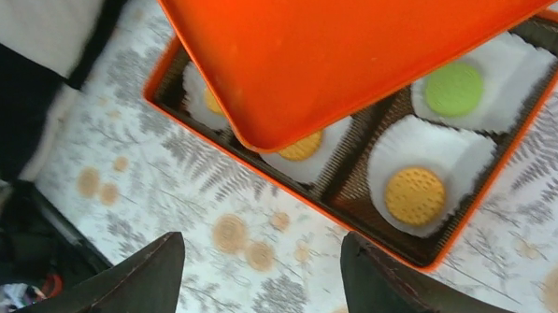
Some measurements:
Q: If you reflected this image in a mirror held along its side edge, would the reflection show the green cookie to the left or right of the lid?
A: left
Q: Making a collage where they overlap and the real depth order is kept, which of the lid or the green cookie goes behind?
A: the green cookie
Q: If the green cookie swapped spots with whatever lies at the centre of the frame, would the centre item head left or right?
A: right
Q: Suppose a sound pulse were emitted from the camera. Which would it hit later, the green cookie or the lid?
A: the green cookie
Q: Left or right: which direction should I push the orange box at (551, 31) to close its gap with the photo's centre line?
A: left
